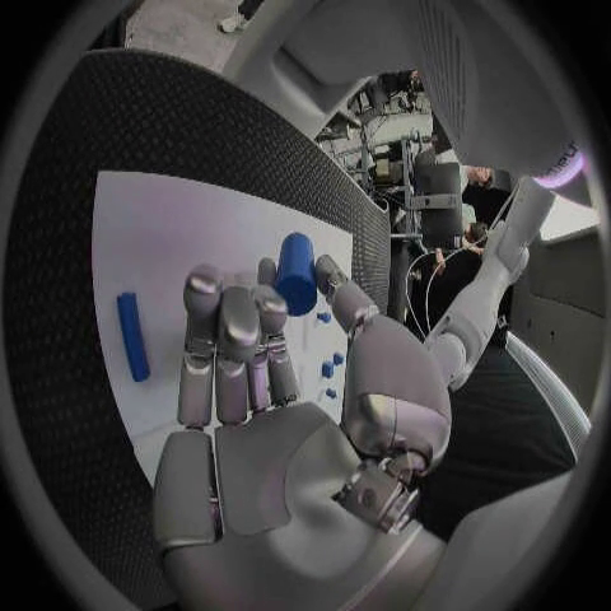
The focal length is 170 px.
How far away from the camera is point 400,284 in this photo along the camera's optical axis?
1.244 meters

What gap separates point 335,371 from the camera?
336 mm

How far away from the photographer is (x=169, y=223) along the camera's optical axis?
10.6 centimetres

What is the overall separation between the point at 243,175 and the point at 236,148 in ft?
0.084

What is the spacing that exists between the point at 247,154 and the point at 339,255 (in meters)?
0.204

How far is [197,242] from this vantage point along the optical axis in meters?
0.127

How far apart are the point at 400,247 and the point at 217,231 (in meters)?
1.428

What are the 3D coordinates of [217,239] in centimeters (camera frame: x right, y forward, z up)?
(-7.6, 13.9, 4.7)

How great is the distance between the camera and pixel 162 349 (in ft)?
0.361

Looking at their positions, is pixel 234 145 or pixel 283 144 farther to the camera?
pixel 283 144

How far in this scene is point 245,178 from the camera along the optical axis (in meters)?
0.156

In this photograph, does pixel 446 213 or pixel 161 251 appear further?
pixel 446 213

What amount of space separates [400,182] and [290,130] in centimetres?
141.5

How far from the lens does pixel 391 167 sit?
3.714 feet

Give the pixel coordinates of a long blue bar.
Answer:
[131, 334]

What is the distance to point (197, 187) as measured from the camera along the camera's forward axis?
0.119m

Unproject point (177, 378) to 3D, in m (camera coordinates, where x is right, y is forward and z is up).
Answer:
(-0.110, 0.123, -0.053)

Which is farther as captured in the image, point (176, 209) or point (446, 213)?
point (446, 213)
